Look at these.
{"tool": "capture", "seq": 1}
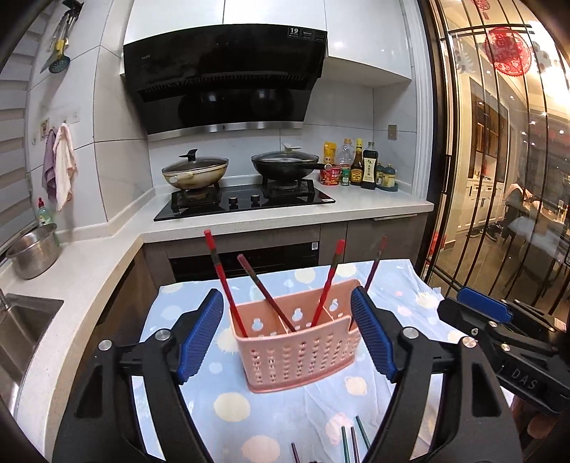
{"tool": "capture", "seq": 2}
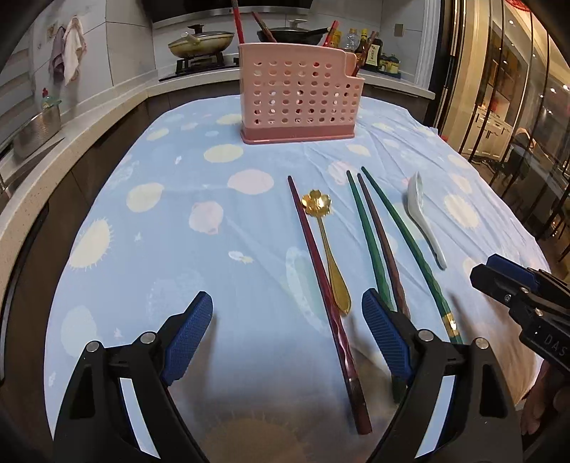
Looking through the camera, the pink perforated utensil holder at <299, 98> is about 25.5 centimetres away.
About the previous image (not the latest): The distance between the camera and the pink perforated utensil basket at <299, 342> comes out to 22.7 centimetres.
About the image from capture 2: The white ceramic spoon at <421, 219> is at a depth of 19.3 centimetres.
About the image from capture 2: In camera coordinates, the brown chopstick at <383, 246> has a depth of 17.4 centimetres.
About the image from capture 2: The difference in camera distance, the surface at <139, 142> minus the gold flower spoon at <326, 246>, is 13.8 centimetres.
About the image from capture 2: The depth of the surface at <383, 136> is 34.6 centimetres.
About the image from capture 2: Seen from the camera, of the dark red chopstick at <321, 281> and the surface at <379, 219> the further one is the surface at <379, 219>.
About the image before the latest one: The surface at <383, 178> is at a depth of 114.9 centimetres.
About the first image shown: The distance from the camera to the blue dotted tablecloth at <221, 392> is 25.9 centimetres.
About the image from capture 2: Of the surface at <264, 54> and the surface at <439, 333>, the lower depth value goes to the surface at <439, 333>.
